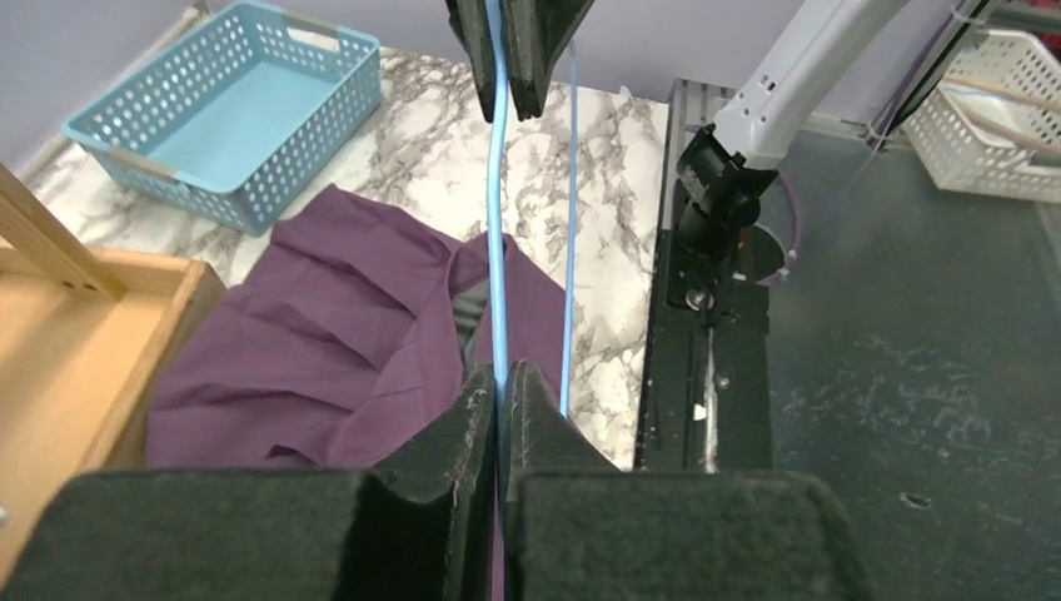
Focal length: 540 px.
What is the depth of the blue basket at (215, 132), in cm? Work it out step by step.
Physical span ≈ 23.3 cm
Edge pixels: (174, 45), (315, 172)
Span in the image = √((315 - 174)² + (172 - 45)²) = 190 px
Distance = focal length · physical span / span in the image = 540 · 23.3 / 190 = 66.2 cm
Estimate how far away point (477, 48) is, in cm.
15.2
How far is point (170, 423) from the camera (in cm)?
43.9
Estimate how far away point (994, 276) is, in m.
0.656
